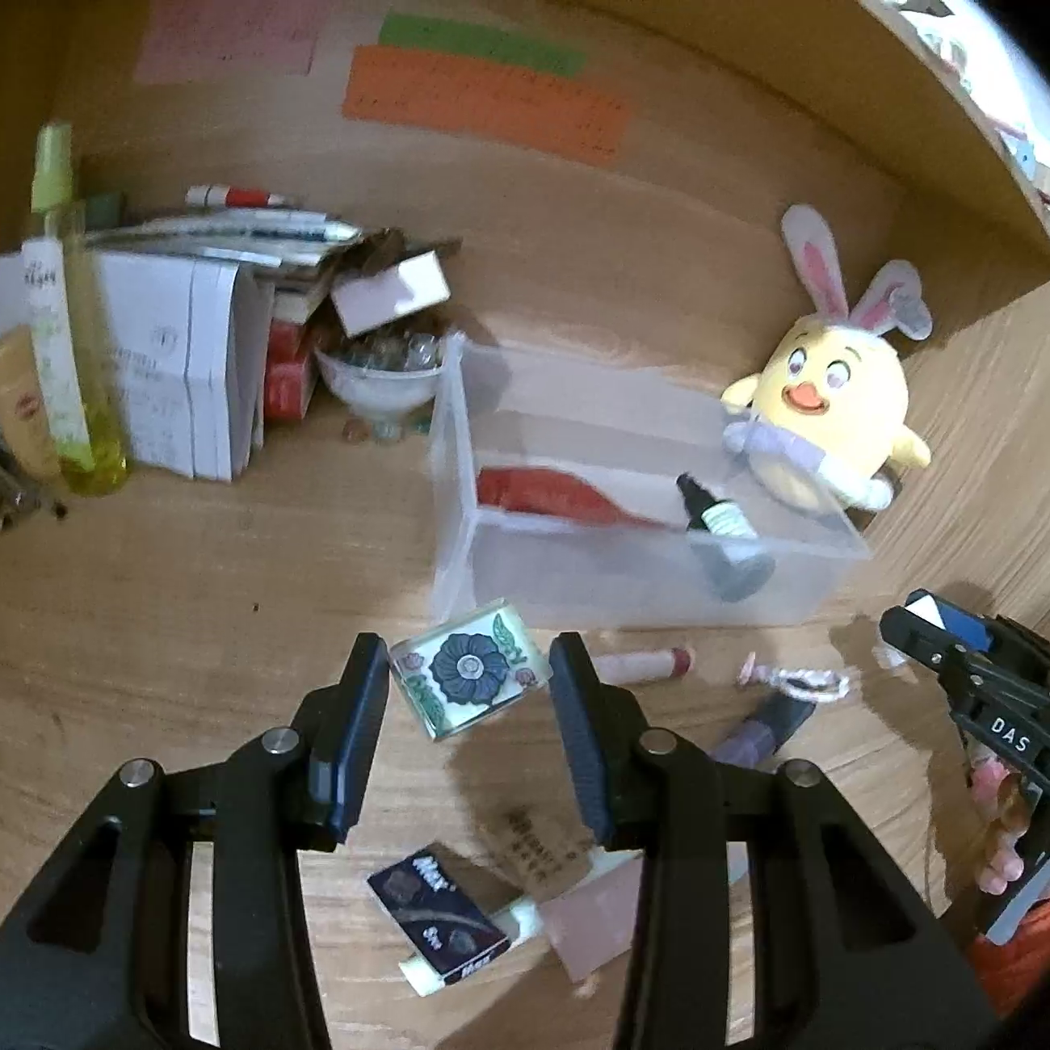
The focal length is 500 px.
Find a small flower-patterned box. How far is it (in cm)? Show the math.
Pixel: (472, 665)
Opposite edges: (408, 698), (527, 634)
Span in pixels = √((527 − 408)² + (698 − 634)²) = 135 px
Actual span ≈ 3.5 cm
Depth = focal length × actual span / span in pixels = 500 × 3.5 / 135 = 13.0 cm
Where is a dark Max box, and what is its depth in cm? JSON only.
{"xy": [441, 920], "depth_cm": 12.1}
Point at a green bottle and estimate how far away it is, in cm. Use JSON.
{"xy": [69, 329], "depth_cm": 17.4}
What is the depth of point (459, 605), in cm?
22.1
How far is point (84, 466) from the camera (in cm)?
22.5
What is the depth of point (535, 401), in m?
0.324
